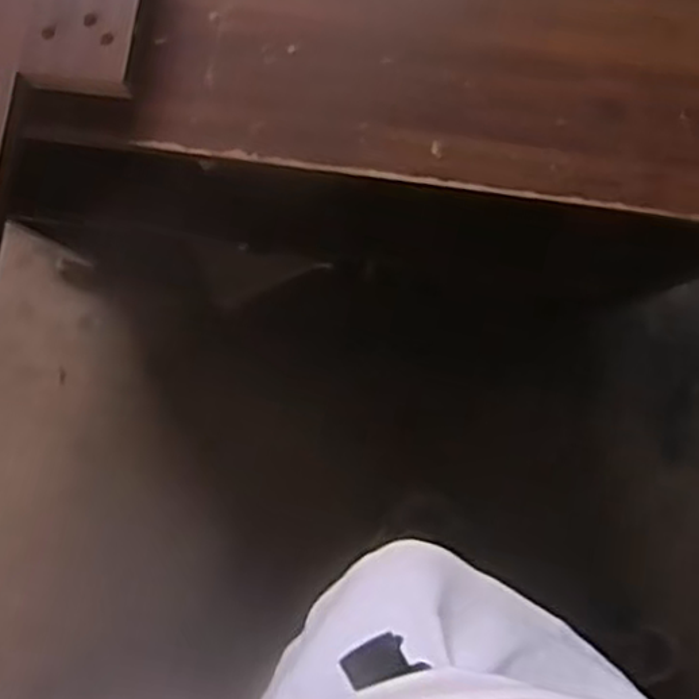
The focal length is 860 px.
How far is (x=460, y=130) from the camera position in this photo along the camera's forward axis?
24.66 inches

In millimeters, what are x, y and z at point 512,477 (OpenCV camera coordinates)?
(245, 183, 1328)

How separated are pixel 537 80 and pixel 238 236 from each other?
77.8 cm

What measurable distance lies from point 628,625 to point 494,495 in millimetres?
249

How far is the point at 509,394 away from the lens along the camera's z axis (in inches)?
52.06

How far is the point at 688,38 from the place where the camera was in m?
0.625

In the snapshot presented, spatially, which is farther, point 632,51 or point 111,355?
point 111,355

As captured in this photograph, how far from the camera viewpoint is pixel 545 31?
0.625 meters

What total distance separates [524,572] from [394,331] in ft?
1.306

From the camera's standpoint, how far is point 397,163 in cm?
63.1

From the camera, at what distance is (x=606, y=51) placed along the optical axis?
0.626 meters

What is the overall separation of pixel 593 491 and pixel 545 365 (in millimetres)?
193

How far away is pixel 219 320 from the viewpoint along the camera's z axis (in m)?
1.377

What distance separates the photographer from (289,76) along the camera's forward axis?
640 millimetres

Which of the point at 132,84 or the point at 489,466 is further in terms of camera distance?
the point at 489,466

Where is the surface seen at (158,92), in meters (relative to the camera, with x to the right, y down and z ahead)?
(-0.146, -0.197, 0.638)

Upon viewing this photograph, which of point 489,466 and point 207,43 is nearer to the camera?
point 207,43

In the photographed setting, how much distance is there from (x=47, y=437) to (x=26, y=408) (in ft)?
0.205

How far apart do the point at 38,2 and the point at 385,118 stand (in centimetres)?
27.0

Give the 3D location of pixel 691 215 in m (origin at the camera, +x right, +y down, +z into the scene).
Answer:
(0.255, -0.101, 0.626)

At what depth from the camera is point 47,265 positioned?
1486 millimetres
